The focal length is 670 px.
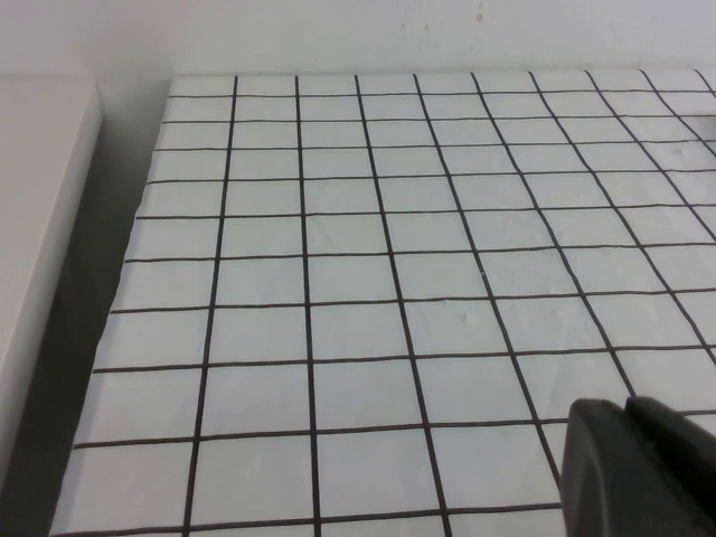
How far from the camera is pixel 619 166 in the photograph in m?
0.488

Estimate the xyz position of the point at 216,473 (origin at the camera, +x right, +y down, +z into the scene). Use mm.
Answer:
(-58, 83, 288)

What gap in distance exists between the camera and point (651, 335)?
0.360 meters

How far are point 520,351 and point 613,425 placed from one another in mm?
254

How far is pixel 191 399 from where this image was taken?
0.317m

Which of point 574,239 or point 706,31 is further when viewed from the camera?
point 706,31

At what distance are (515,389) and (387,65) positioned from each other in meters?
0.352

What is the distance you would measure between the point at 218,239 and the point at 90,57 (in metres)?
0.249

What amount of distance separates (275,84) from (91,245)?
25.8 centimetres

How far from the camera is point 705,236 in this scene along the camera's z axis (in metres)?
0.427

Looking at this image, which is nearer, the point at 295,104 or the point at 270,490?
the point at 270,490

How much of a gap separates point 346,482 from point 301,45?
1.299 feet

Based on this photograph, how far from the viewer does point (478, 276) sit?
1.283ft

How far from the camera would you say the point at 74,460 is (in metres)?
0.291

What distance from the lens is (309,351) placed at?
34.2 cm

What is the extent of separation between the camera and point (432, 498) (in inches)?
11.13

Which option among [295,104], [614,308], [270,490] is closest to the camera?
[270,490]

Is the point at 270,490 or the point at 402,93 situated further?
the point at 402,93

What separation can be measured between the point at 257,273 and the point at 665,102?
1.272 feet

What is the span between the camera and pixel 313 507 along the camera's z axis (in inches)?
10.94

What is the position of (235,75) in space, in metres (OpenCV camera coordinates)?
(-0.100, -0.172, 0.577)

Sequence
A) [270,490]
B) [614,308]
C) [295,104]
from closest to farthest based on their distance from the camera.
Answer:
[270,490]
[614,308]
[295,104]

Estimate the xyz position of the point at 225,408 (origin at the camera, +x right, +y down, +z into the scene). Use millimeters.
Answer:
(-59, 61, 314)
